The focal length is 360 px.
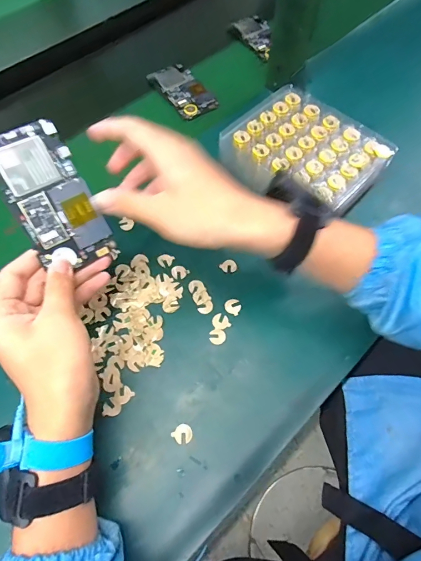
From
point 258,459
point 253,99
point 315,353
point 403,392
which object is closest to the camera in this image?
point 258,459

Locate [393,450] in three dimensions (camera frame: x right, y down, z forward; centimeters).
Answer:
(24.1, 22.5, 47.1)

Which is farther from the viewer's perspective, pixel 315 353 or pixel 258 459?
pixel 315 353

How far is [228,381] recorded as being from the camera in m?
0.371

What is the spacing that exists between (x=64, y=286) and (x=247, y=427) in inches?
8.58

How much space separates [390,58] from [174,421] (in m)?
0.729

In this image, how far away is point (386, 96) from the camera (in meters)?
0.604

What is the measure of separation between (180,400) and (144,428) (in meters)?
0.044

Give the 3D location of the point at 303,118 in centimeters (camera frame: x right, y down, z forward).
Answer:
(12.0, -21.0, 46.1)

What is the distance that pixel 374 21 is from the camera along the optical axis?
0.670m

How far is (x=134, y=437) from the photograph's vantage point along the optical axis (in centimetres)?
34.8

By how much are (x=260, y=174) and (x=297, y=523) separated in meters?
0.922

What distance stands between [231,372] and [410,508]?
0.905 feet

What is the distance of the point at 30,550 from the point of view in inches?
9.68

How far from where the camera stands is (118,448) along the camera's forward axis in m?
0.345

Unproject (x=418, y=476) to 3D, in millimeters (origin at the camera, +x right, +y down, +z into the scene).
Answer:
(259, 244, 444)

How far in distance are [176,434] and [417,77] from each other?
0.712 meters

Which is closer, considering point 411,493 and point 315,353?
point 315,353

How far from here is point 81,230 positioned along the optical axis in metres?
0.325

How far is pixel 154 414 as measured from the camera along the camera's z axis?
0.357 meters

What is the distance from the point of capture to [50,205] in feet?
1.032

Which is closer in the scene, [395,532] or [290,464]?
[395,532]

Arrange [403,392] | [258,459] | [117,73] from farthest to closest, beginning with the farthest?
[117,73]
[403,392]
[258,459]
